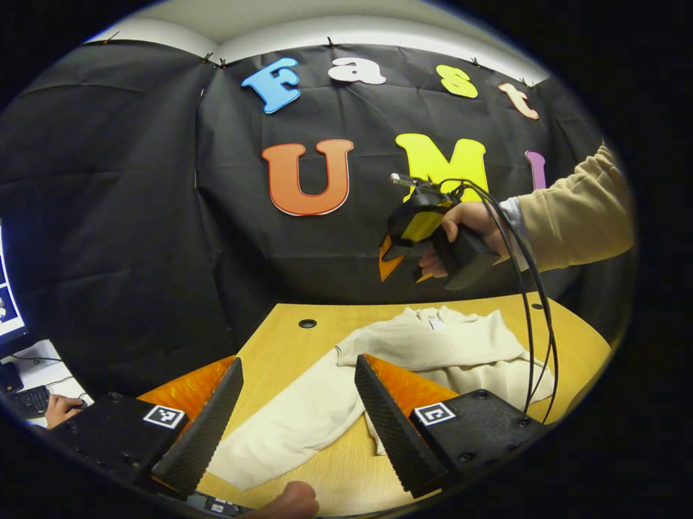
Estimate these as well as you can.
Input: Which is farther out, the spot at (359, 370) or the spot at (246, 412)?
Output: spot at (246, 412)
Input: So how far is the spot at (359, 370) from the spot at (246, 412)? Measure in metres. Just the number.
Output: 0.282
Input: Which of these two is further from the camera: the spot at (361, 306), the spot at (441, 393)?
Output: spot at (361, 306)
Input: From the camera, how far is the spot at (288, 429)? Measure in metres. Just the number.
Output: 0.240
Input: Determine the distance from the spot at (227, 290) to the spot at (361, 306). Measure in metres. Just the number.
Output: 0.483
